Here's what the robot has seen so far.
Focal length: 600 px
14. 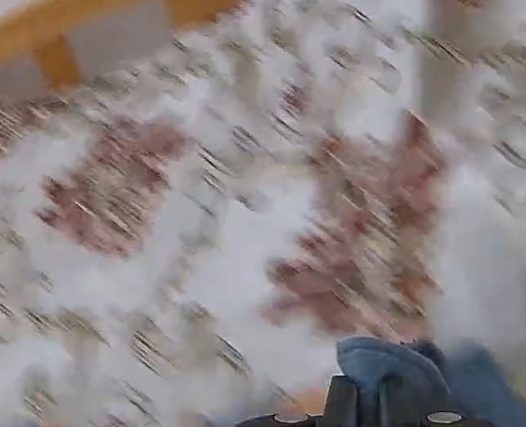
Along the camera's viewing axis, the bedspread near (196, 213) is 48.8 centimetres out.
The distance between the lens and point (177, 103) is 60.7 centimetres.
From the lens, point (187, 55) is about 68.9 centimetres away.
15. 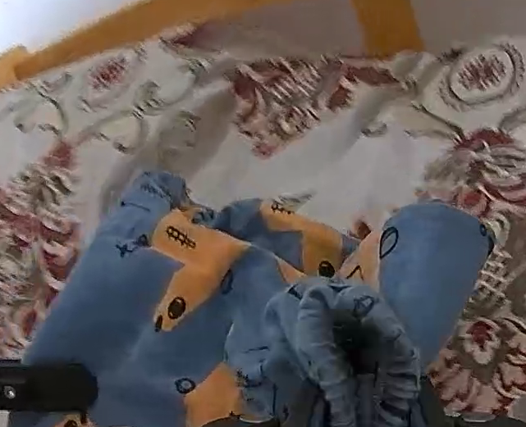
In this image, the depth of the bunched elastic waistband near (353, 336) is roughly 12.0 centimetres.
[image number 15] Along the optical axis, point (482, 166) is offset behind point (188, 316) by 9.4 centimetres.
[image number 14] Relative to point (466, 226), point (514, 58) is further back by 11.0 centimetres.
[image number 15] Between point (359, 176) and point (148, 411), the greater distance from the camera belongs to point (359, 176).
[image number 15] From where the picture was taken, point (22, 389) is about 22.5 centimetres away.
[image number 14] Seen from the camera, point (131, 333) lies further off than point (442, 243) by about 10.6 centimetres.
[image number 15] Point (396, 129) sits 40.5 centimetres from the camera.
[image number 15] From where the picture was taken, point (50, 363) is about 24.1 centimetres away.
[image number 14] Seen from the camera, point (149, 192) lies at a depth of 52.2 centimetres.
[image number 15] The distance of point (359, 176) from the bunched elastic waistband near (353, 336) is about 26.9 centimetres.
